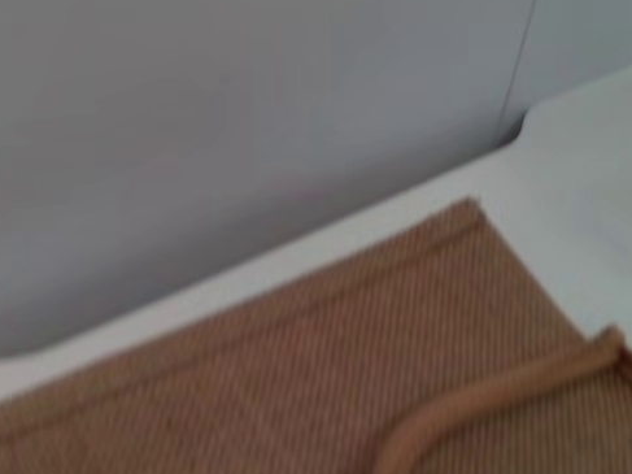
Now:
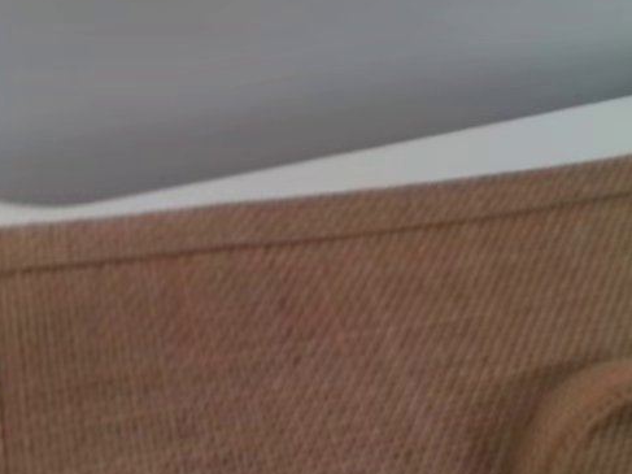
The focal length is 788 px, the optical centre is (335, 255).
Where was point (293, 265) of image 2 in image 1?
[171, 390]
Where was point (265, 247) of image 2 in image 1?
[143, 383]
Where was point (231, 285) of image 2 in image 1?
[124, 421]
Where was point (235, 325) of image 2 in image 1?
[135, 452]
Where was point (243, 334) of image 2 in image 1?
[143, 457]
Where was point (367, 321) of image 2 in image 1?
[240, 416]
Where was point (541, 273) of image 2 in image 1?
[364, 337]
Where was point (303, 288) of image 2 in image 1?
[182, 406]
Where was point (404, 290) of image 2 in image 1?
[262, 382]
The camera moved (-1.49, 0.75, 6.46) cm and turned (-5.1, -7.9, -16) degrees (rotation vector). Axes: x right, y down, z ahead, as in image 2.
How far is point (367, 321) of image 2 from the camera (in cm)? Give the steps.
Same point in image 1: (240, 416)
Lens distortion: small
Corrected for the turn = (240, 416) rotated by (5.1, 7.9, 16) degrees = (318, 327)
Disparity in x = 318 - 367 = -49 px
Pixels from centre = 318 - 335 = -17 px
Depth = (focal length * move right - pixels from centre * move ahead) / disparity = (788 * (-1.49) - (-17) * 6.46) / (-49) = (-1174.12 - (-109.82)) / (-49) = -1064.3 / (-49) = 21.7 cm
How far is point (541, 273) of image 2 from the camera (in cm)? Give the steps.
Same point in image 1: (364, 337)
Lens distortion: small
Corrected for the turn = (364, 337) rotated by (5.1, 7.9, 16) degrees = (458, 288)
Disparity in x = 458 - 541 = -83 px
Pixels from centre = 458 - 335 = 123 px
Depth = (focal length * move right - pixels from centre * move ahead) / disparity = (788 * (-1.49) - 123 * 6.46) / (-83) = (-1174.12 - 794.58) / (-83) = -1968.7 / (-83) = 23.7 cm
